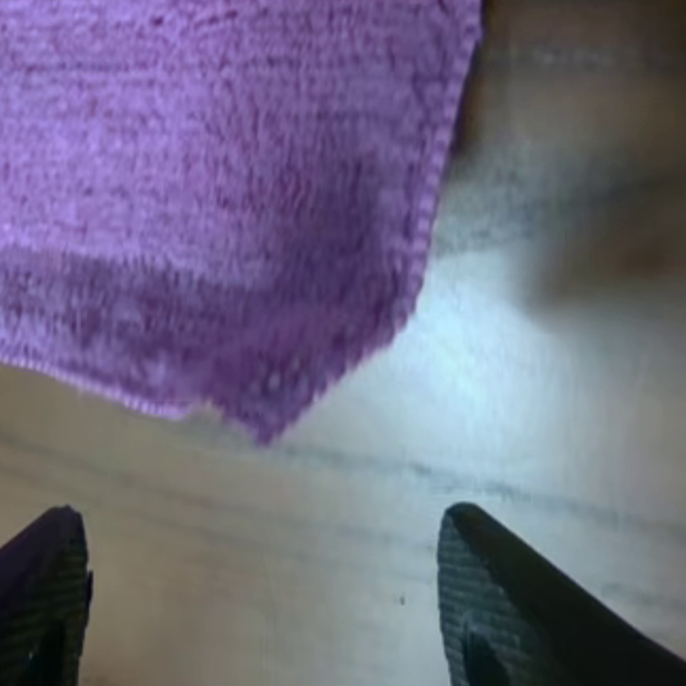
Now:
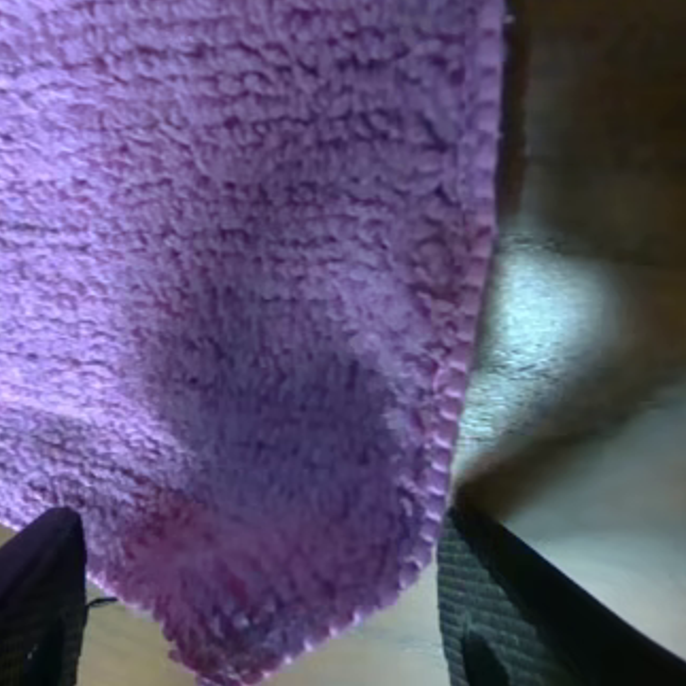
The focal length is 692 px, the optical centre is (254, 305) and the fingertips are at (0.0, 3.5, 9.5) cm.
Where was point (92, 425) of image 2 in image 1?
[123, 263]
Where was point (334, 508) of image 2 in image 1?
[331, 296]
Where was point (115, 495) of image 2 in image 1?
[126, 319]
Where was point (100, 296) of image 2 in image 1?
[159, 127]
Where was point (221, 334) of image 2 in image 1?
[257, 154]
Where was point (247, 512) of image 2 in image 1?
[252, 318]
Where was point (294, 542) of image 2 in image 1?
[297, 331]
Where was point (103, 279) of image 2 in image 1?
[163, 110]
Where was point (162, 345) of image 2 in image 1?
[205, 169]
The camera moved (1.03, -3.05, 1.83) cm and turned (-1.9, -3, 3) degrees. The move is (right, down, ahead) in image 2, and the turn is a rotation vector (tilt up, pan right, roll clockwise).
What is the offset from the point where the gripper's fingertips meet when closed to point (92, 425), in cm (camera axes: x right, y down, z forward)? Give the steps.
Same point in image 1: (123, 263)
Lens distortion: small
With the camera's turn undone = (123, 263) rotated by (1.9, 3, -3) degrees = (157, 246)
Shift in y = 246 - 425 = -179 px
Pixels from centre = 246 - 305 = -59 px
Depth = (focal length * move down - pixels from centre * move ahead) / shift = (692 * (-3.05) - (-59) * 1.83) / (-179) = (-2110.6 - (-107.97)) / (-179) = -2002.63 / (-179) = 11.2 cm
Right of the camera = (x - centre x) * depth / focal length = (92 - 254) * 11.2 / 692 = -2.6 cm
Down from the camera = (y - centre y) * depth / focal length = (425 - 305) * 11.2 / 692 = 1.9 cm
From the fingertips = (right, down, depth) - fingertips = (-2.6, 1.9, 11.2) - (0.0, 3.5, 9.5) = (-2.6, -1.6, 1.7) cm
Between the fingers? no
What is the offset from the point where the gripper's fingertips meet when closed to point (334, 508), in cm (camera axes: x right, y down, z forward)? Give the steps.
Same point in image 1: (331, 296)
Lens distortion: small
With the camera's turn undone = (331, 296) rotated by (1.9, 3, -3) degrees = (367, 268)
Shift in y = 268 - 508 = -240 px
Pixels from centre = 268 - 305 = -37 px
Depth = (focal length * move down - pixels from centre * move ahead) / shift = (692 * (-3.05) - (-37) * 1.83) / (-240) = (-2110.6 - (-67.71)) / (-240) = -2042.89 / (-240) = 8.5 cm
Right of the camera = (x - centre x) * depth / focal length = (334 - 254) * 8.5 / 692 = 1.0 cm
Down from the camera = (y - centre y) * depth / focal length = (508 - 305) * 8.5 / 692 = 2.5 cm
From the fingertips = (right, down, depth) - fingertips = (1.0, 2.5, 8.5) - (0.0, 3.5, 9.5) = (1.0, -1.0, -1.0) cm
Between the fingers? maybe
